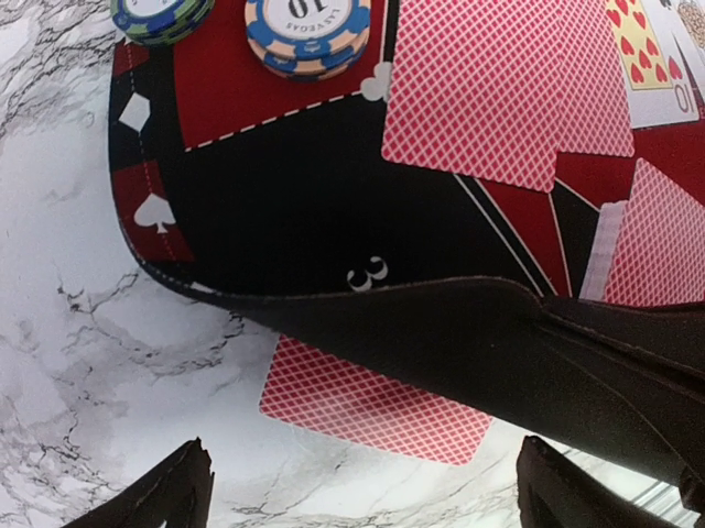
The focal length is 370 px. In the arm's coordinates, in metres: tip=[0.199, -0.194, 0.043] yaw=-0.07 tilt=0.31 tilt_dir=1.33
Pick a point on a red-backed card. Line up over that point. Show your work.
Red-backed card: pixel (316, 391)
Spot straight below the gripper: (357, 404)
Error right in the image ≈ -0.014 m
Error up in the image ≈ 0.006 m
Image right, in the arm's axes = (cos(yaw), sin(yaw)) = (cos(-0.07), sin(-0.07)) = (0.998, -0.070)
Image up, in the arm's axes = (-sin(yaw), cos(yaw)) = (0.070, 0.998)
Move = error right × image right + error up × image up = -0.014 × (0.998, -0.070) + 0.006 × (0.070, 0.998) = (-0.014, 0.007) m
New position = tip + move = (0.199, -0.194) + (-0.014, 0.007) = (0.185, -0.187) m
Distance to move = √((-0.014)² + 0.007²) = 0.016 m
Already lined up (within 0.02 m)? 0.016 < 0.02, so yes
